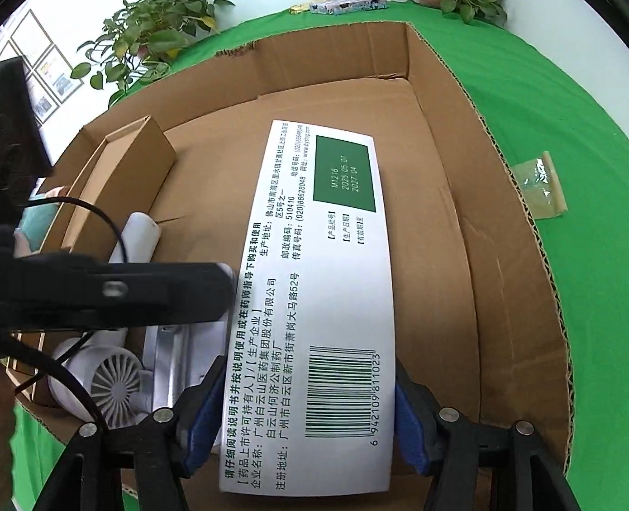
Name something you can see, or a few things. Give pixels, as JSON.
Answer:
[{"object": "carton", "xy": [517, 289]}]

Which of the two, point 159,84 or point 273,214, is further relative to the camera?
point 159,84

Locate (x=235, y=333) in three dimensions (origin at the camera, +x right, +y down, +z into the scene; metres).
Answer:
(-0.030, 0.029, 0.099)

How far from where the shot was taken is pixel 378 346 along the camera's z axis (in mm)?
105

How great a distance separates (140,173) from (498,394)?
327 millimetres

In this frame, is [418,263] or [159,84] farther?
[159,84]

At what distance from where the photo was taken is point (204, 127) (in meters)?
0.293

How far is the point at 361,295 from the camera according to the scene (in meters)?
0.114

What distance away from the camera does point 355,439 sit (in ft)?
0.284

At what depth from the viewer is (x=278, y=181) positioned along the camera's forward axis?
0.445 feet

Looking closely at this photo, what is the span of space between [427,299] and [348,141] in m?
0.106

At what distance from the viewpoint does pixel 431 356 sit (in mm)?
131

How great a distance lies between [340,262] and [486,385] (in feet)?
0.331

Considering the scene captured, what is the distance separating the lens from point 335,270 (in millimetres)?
117

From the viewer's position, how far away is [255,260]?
4.50 inches

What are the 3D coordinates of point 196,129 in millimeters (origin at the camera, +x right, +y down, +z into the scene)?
(-145, -161, 297)

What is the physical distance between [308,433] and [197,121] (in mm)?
358

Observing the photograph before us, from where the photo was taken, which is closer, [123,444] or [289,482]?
[123,444]
